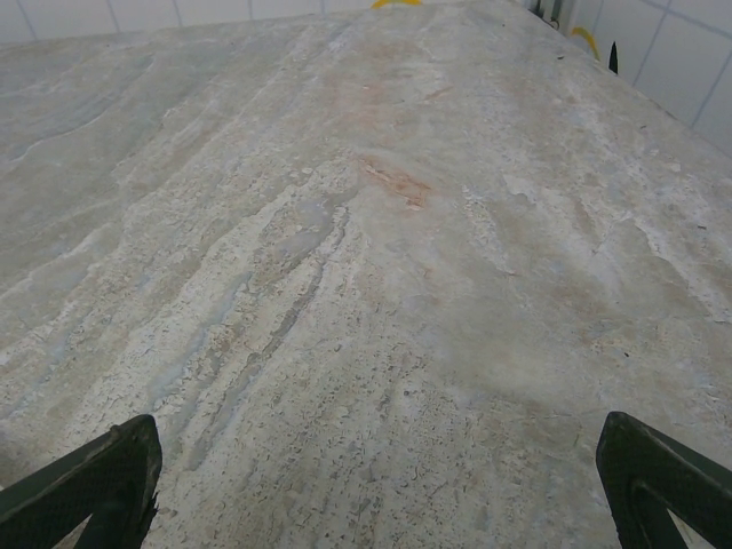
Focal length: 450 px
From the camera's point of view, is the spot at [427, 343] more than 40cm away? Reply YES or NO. NO
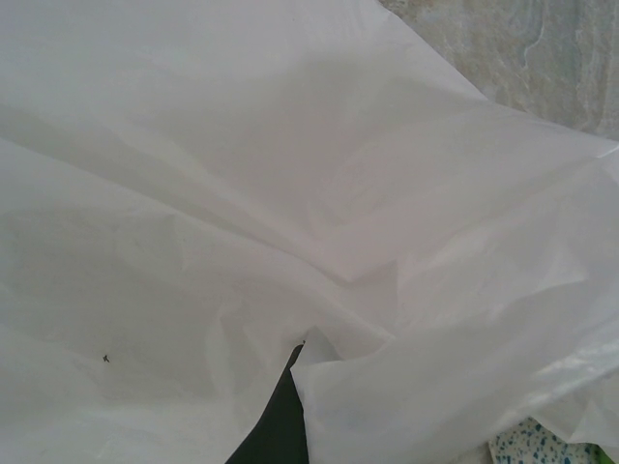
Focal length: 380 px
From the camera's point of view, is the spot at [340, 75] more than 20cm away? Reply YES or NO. YES
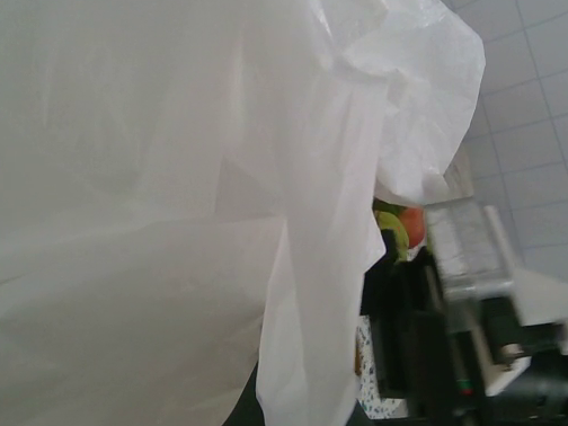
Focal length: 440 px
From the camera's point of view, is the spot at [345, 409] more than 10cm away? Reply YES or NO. NO
